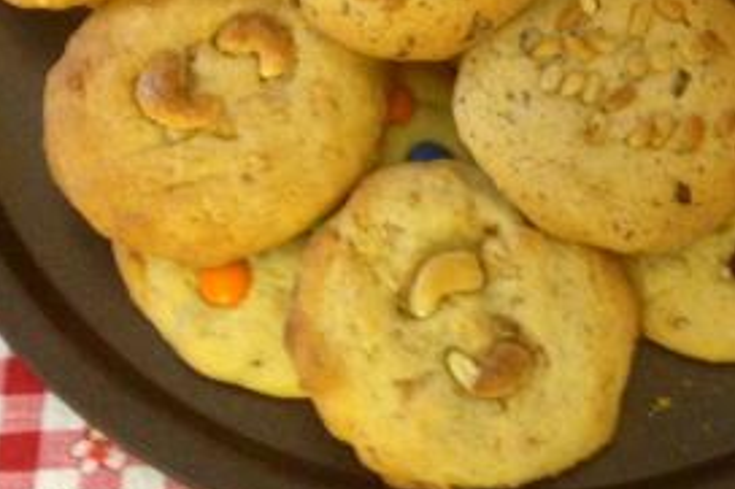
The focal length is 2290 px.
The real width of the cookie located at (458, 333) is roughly 0.090 meters.
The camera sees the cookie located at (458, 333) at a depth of 0.572 meters.
